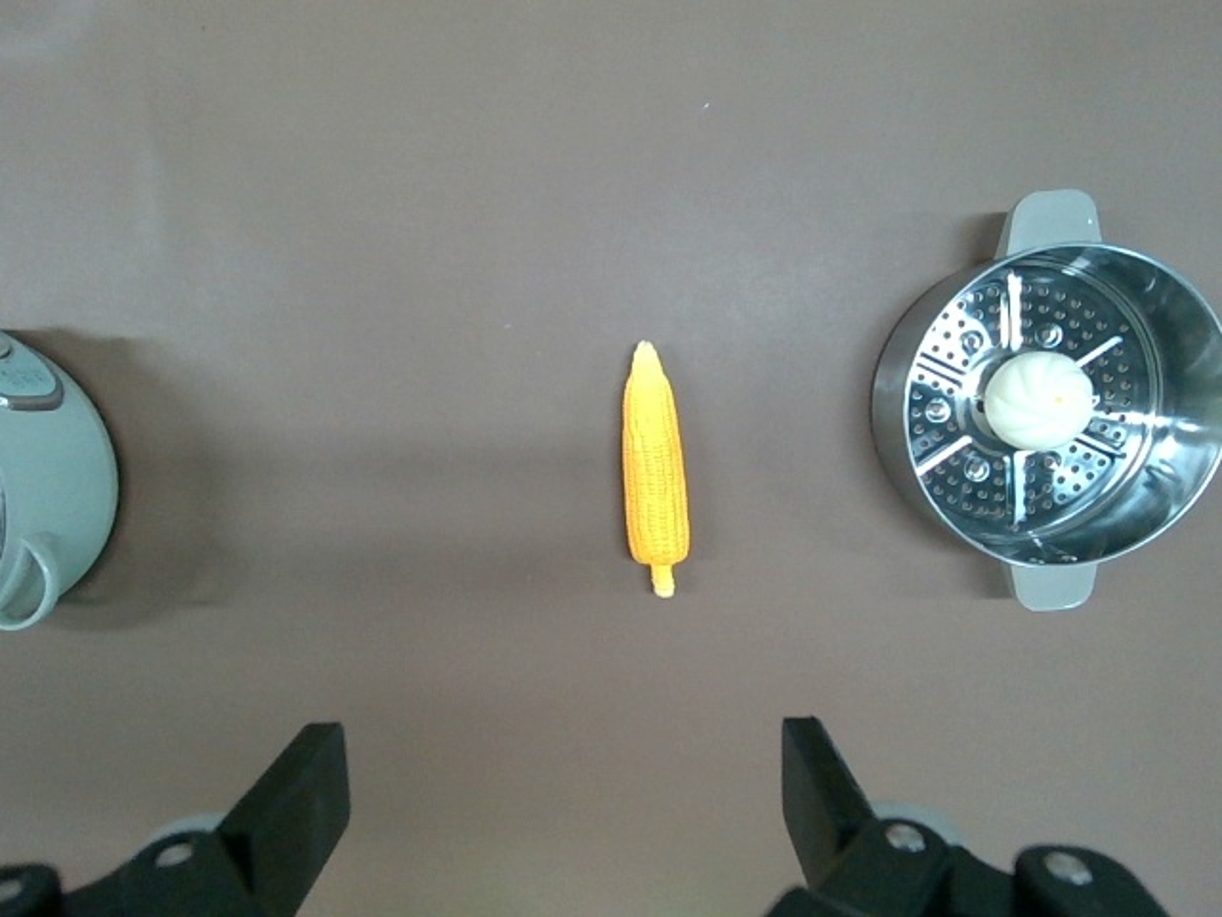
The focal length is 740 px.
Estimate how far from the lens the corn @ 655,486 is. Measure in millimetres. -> 584
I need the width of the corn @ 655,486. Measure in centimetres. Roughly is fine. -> 5
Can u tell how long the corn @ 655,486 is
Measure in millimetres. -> 211
